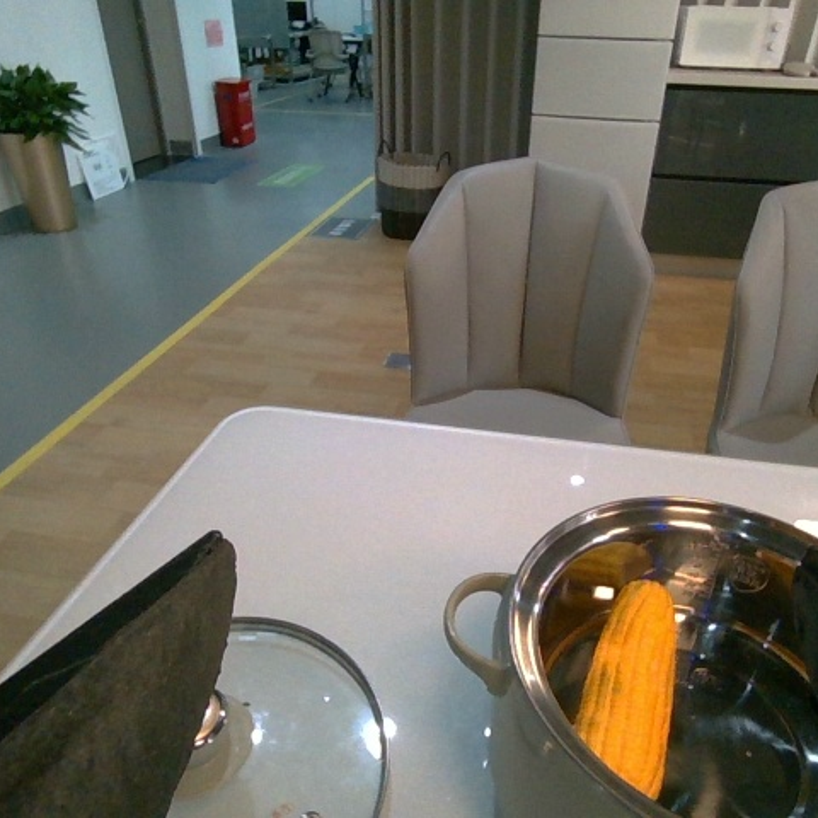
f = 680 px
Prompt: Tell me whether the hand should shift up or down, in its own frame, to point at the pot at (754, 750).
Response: down

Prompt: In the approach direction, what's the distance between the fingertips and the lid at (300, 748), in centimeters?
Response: 21.1 cm

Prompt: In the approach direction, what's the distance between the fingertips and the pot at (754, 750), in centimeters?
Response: 18.1 cm

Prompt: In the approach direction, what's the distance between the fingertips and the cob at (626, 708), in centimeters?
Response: 16.7 cm

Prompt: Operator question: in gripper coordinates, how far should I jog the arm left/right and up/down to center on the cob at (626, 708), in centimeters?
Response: right: 8.9 cm, then down: 25.6 cm

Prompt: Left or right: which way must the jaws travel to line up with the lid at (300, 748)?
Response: left

